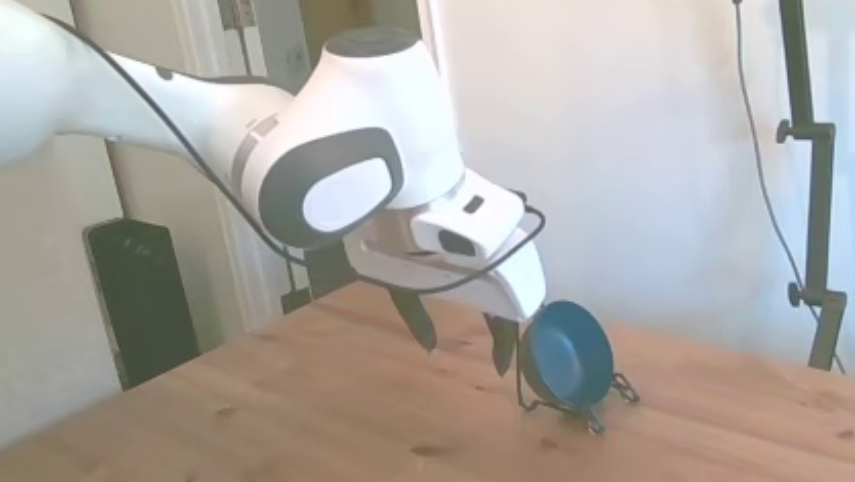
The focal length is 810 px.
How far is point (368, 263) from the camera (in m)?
0.759
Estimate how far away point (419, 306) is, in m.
0.785
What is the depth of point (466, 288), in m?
0.698
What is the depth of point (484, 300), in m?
0.694
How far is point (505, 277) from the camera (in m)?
0.651
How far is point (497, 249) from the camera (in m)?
0.654
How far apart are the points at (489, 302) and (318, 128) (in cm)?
22.0
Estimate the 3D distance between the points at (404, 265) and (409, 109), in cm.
18.2
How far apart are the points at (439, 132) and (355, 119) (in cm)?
7.3
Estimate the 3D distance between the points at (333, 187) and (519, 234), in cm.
17.2
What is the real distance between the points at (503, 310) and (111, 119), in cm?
33.8
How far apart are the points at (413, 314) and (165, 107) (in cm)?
30.7
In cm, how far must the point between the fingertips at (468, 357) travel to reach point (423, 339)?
4.8
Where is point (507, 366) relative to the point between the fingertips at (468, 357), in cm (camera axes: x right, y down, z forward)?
3.8, 0.1, -3.1
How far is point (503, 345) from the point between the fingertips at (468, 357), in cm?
7.0
